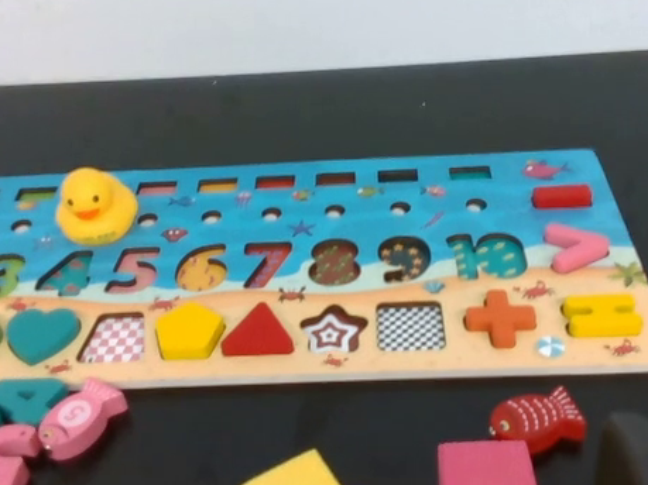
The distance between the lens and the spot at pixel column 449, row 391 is 0.399 m.
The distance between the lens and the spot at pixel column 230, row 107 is 0.621 m.
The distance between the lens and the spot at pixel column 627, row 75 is 0.610 m.
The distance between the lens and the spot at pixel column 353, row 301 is 0.445 m.
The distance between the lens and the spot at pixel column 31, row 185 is 0.556 m.
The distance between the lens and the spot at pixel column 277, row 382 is 0.410 m.
